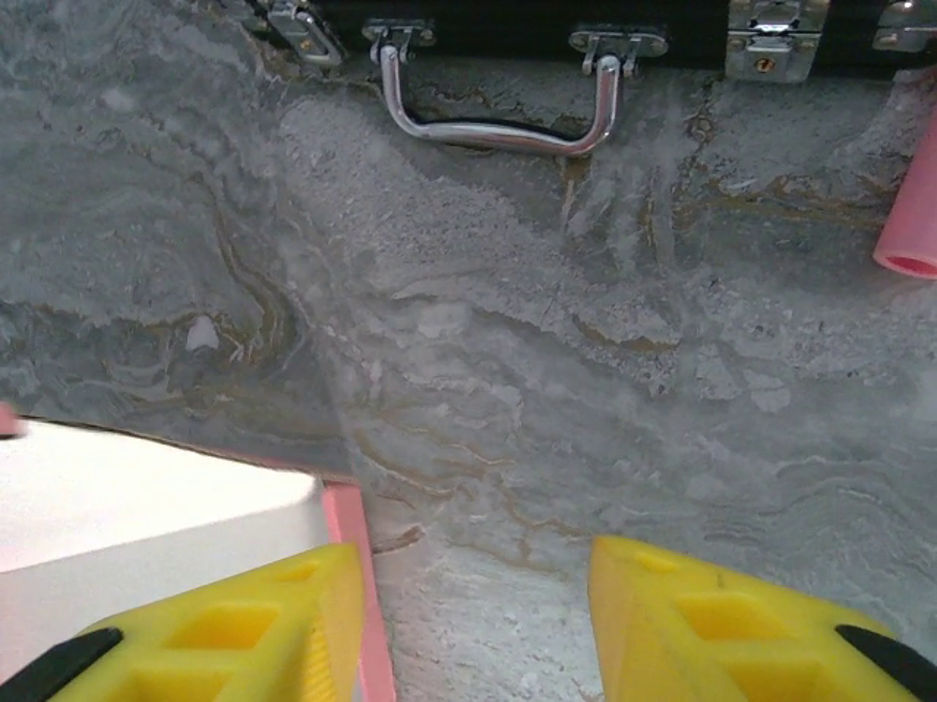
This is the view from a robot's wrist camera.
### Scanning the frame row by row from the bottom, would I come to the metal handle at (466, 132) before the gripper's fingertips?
No.

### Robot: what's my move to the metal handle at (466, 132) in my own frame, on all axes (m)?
0.002 meters to the left, 0.053 meters up, 0.190 meters forward.

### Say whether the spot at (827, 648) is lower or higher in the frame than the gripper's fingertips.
Lower.

